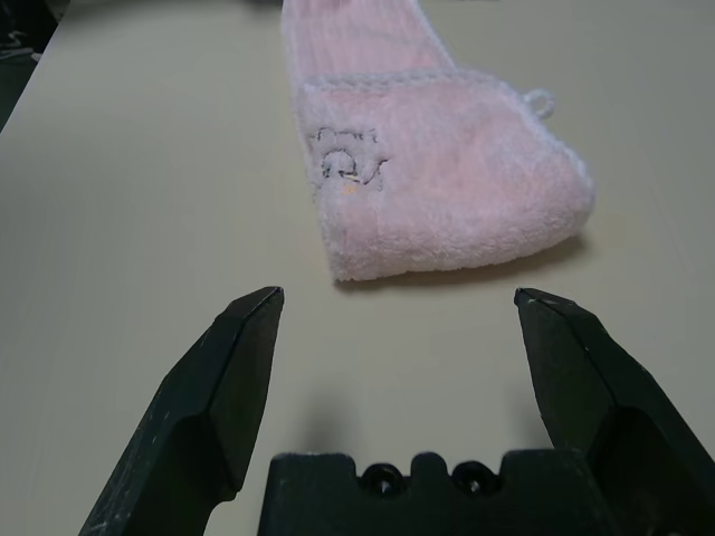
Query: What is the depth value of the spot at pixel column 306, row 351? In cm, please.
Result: It's 16.6 centimetres away.
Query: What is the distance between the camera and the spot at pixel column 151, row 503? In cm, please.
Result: Depth: 6.6 centimetres.
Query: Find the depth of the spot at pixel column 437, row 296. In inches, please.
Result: Around 7.4 inches.
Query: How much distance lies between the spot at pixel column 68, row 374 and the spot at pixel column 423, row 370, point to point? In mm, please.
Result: About 127 millimetres.
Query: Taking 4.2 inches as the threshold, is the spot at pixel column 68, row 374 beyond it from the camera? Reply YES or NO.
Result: YES
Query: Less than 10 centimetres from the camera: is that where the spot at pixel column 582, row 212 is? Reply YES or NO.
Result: NO
